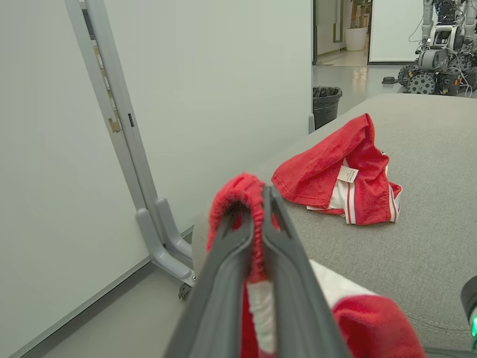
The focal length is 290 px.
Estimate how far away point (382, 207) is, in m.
0.452
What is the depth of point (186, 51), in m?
0.827
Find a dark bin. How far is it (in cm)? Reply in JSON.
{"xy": [332, 94], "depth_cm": 159.2}
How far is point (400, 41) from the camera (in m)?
3.515
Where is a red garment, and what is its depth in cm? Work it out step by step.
Pixel: (364, 199)
Edges: (317, 144), (368, 224)
Size in the image = √((368 - 317)² + (224 - 144)²) = 95 px
Physical size ≈ 15.8 cm
Distance from the camera = focal length × physical size / size in the image = 290 × 15.8 / 95 = 48.2 cm
